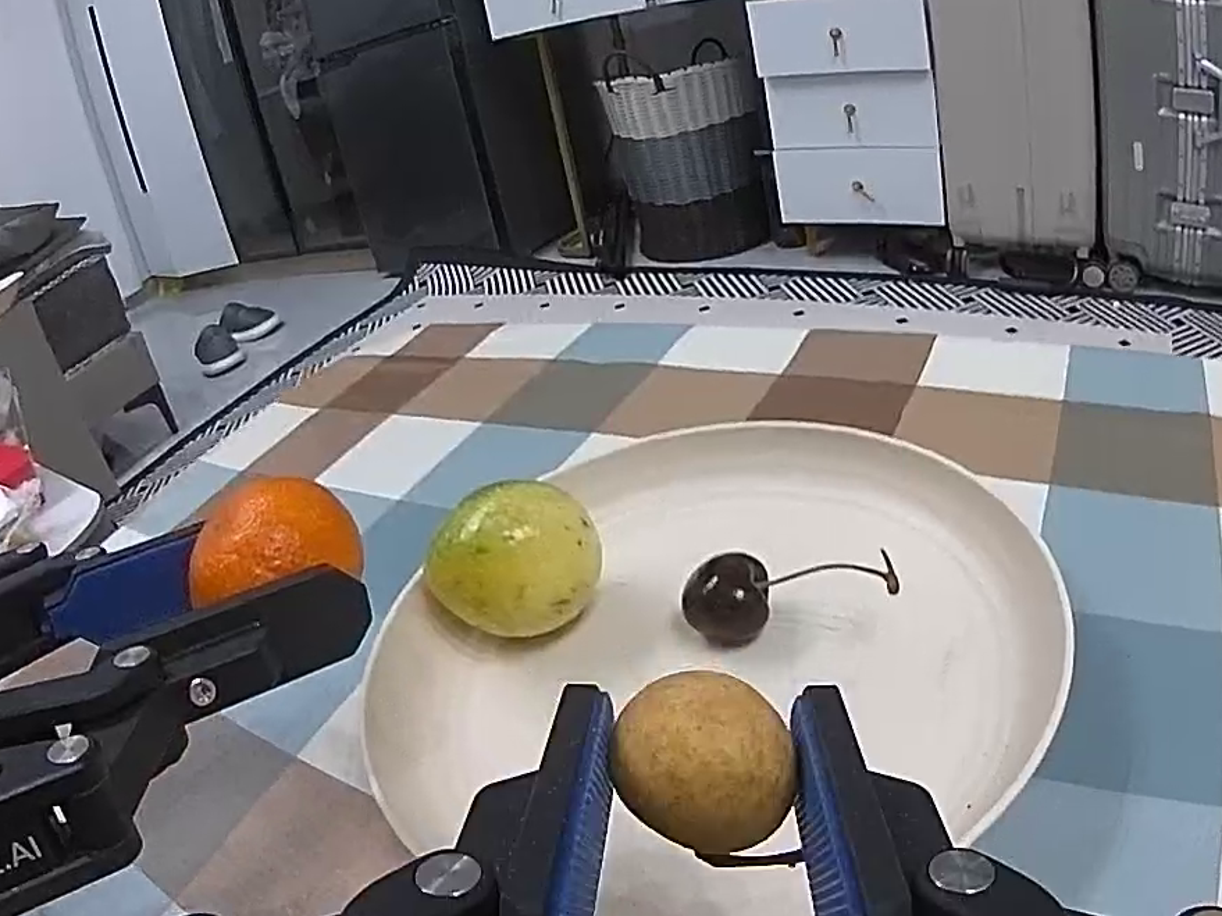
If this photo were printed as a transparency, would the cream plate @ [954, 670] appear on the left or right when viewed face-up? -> Right.
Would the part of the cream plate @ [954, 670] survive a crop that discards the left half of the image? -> Yes.
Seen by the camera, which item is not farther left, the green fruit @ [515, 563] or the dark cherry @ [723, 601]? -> The dark cherry.
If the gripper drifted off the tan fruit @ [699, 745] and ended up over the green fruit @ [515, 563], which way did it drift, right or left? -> Left.
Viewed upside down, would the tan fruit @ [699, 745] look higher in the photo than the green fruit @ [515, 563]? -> Yes.
